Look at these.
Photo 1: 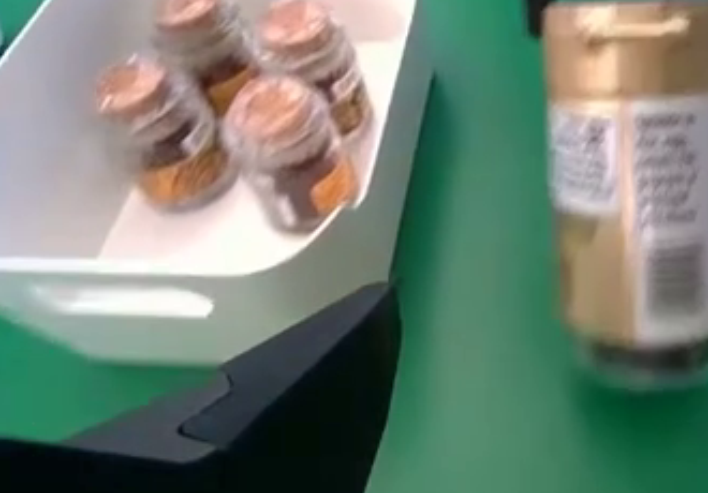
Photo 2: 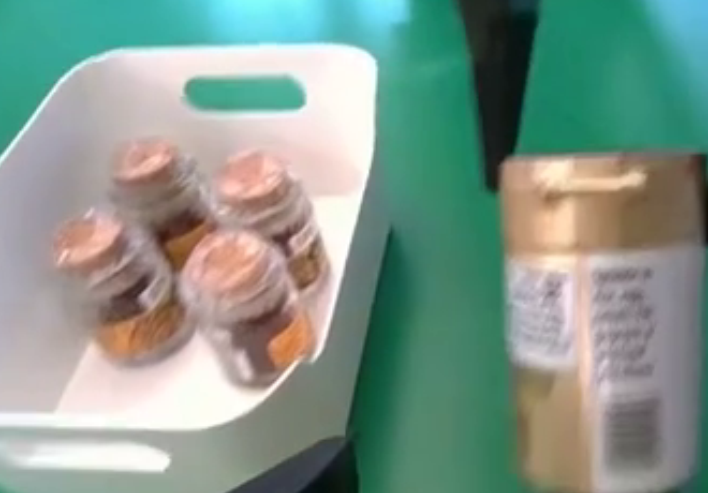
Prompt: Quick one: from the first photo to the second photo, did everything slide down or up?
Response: down

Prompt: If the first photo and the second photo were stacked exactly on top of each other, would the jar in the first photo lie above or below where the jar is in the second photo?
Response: above

